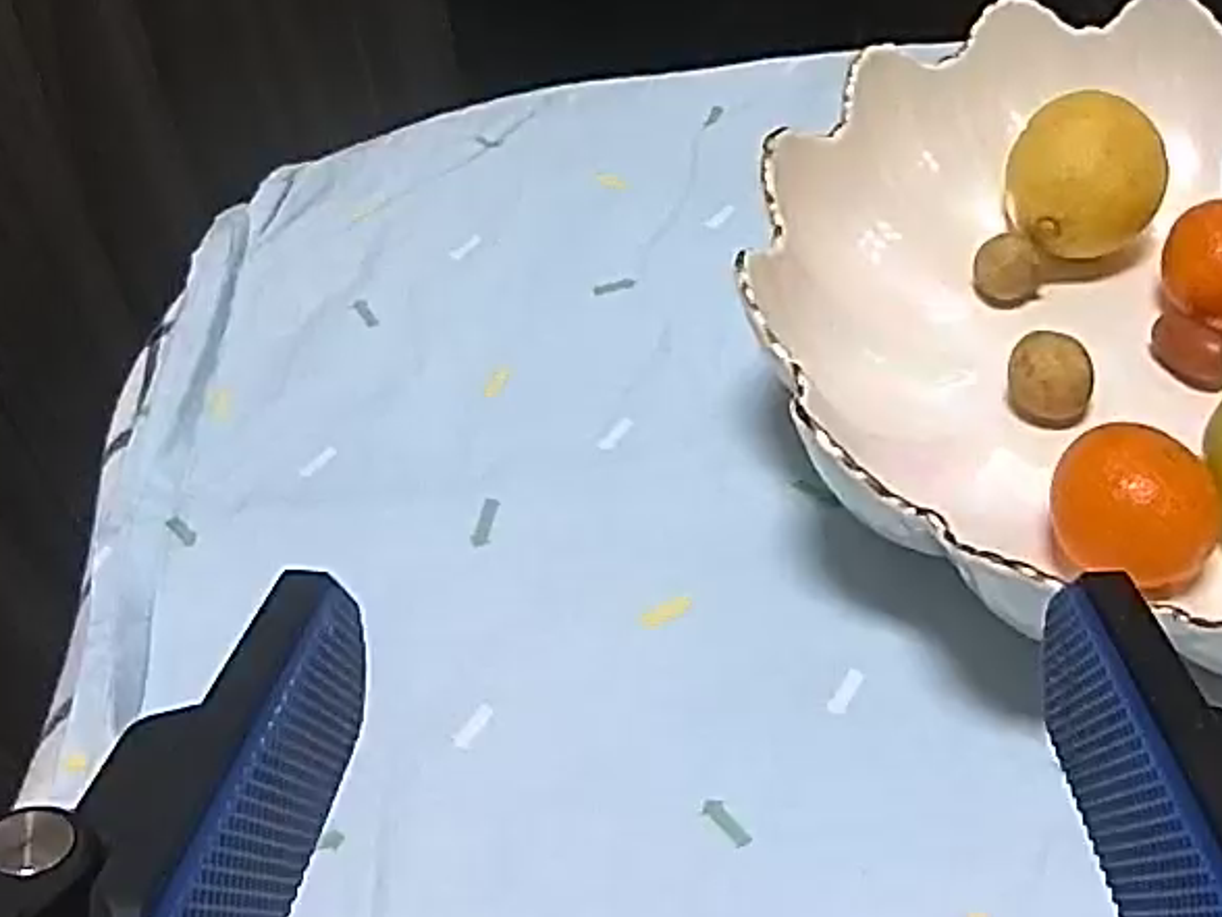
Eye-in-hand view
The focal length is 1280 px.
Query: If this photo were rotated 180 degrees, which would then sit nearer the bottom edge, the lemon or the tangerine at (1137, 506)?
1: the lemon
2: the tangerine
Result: 1
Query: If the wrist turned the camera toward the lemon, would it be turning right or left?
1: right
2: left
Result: 1
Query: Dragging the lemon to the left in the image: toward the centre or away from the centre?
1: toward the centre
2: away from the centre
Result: 1
